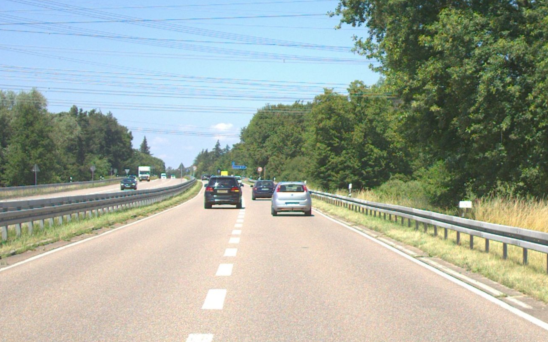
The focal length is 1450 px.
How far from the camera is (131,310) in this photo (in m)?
17.0

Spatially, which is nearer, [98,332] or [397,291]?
[98,332]

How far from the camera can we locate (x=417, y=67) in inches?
1780

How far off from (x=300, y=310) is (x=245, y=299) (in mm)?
1832

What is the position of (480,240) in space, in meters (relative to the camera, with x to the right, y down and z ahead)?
(4.63, 1.56, 32.33)

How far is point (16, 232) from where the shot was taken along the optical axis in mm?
34491

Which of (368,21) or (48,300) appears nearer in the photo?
(48,300)

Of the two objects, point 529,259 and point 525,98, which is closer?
point 529,259

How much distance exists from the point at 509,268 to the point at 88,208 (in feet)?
76.4

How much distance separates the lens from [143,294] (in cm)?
1938

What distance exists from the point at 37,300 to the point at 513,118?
81.4ft

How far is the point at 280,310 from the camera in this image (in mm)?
17097

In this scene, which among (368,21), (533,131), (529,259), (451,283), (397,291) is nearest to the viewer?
(397,291)

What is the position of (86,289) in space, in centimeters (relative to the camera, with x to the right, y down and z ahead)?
(-260, 165, 2021)

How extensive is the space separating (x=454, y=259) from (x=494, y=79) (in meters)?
13.0

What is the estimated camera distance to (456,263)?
2646 centimetres

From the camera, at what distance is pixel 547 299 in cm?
1871

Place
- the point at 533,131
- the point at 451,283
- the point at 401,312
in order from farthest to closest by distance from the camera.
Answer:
the point at 533,131
the point at 451,283
the point at 401,312

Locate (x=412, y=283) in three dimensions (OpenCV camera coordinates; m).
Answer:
(2.06, 1.67, 21.57)

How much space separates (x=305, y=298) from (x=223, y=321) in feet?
10.3

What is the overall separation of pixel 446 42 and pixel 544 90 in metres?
4.41

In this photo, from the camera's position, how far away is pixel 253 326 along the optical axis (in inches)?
600

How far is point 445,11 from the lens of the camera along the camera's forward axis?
4899cm
